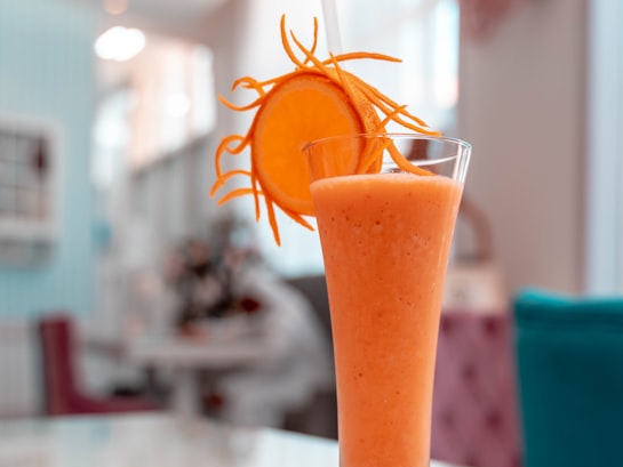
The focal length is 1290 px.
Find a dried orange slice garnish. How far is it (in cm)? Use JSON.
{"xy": [303, 123], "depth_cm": 67.4}
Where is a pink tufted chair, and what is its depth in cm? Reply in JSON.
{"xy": [477, 393], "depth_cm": 207.3}
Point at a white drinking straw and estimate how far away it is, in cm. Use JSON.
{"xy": [328, 8], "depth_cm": 76.5}
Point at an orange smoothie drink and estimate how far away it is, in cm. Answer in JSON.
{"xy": [362, 264], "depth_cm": 63.7}
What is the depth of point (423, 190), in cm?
63.0
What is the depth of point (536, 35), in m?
2.63
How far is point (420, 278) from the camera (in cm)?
63.8
